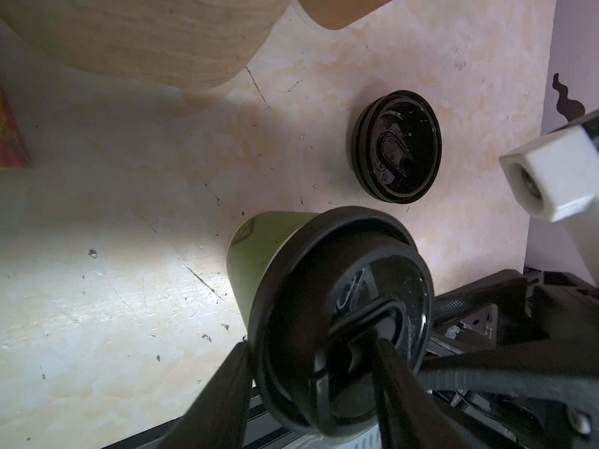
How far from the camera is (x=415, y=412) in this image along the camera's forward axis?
64 millimetres

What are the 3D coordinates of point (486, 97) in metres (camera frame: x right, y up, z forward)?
(0.256, 0.163, 0.328)

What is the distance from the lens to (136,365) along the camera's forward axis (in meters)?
0.17

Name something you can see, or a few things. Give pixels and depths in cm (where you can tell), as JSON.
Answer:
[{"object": "olive-green cup", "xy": [258, 264]}, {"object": "desk", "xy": [102, 253], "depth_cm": 15.3}, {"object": "loose lid", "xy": [398, 146], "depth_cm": 23.3}, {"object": "tan carrier", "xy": [132, 38], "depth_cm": 7.9}, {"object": "black lid", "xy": [334, 296], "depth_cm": 8.2}]

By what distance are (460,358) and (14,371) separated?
0.743ft

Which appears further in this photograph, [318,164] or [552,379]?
[318,164]

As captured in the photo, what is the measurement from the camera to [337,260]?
0.09 metres

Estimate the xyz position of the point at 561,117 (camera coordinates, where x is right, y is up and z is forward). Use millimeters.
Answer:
(505, 192, 457)

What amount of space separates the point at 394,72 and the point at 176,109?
20.4 centimetres

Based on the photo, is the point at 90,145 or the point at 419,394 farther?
the point at 90,145

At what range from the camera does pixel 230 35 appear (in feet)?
0.27

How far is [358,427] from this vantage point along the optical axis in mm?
96

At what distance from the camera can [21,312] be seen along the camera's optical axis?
141 millimetres

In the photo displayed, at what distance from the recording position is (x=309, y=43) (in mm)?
195

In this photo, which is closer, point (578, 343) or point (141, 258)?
point (578, 343)

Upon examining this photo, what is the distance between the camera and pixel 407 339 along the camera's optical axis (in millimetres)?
106

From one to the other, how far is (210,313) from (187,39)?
16.2 cm

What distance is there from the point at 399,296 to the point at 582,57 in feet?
2.14
